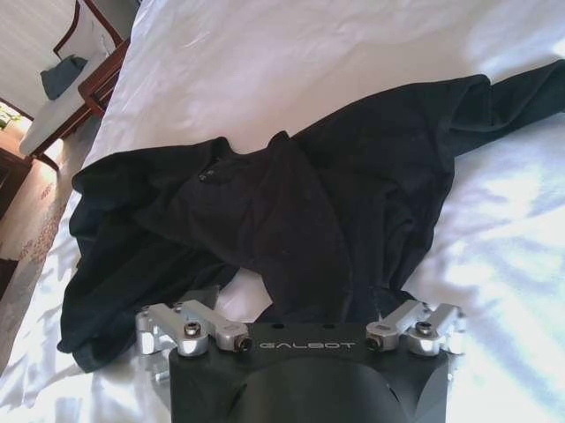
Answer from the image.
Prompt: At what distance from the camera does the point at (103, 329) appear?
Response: 35.1 cm

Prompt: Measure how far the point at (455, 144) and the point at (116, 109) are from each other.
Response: 84.5 cm

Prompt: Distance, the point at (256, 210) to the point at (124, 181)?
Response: 24.2 cm

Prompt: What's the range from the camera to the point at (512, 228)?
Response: 21.1 cm

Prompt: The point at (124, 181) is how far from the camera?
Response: 46.2 cm

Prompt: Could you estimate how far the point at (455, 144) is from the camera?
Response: 24.8 cm

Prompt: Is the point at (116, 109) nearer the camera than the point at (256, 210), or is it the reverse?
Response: the point at (256, 210)

